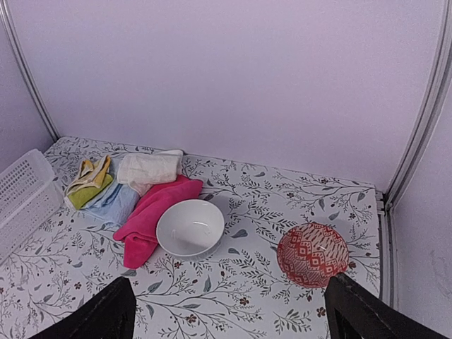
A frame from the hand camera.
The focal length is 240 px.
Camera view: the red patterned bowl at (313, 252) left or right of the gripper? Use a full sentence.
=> From the hand's current position, the red patterned bowl at (313, 252) is to the right.
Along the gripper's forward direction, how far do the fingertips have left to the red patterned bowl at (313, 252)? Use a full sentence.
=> Moving straight along its axis, the tool tip reaches the level of the red patterned bowl at (313, 252) after 23 centimeters.
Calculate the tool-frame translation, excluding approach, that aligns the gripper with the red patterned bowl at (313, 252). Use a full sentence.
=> The in-plane displacement from the gripper axis to the red patterned bowl at (313, 252) amounts to 15 centimeters right and 21 centimeters down.
